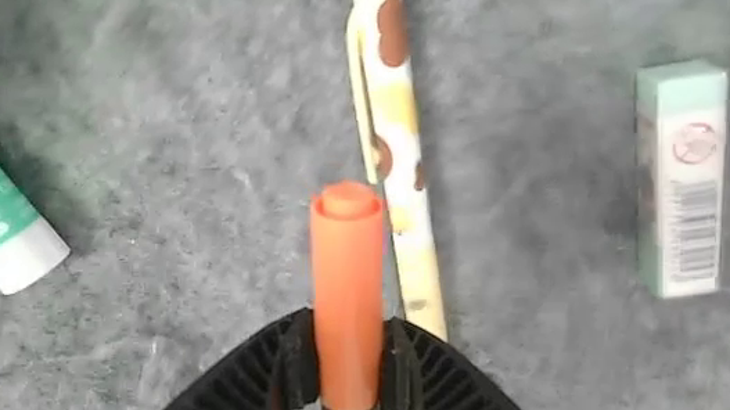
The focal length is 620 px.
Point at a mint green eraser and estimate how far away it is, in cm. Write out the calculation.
Location: (682, 176)
Opposite edges: (681, 61), (681, 297)
Size in pixels = 297 - 61 = 236 px
Actual size ≈ 6.2 cm
Depth = focal length × actual size / size in pixels = 620 × 6.2 / 236 = 16.3 cm
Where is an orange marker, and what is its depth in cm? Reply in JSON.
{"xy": [345, 261], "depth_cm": 11.1}
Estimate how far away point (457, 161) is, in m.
0.17
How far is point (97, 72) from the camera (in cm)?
15.8
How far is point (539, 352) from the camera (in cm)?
19.7
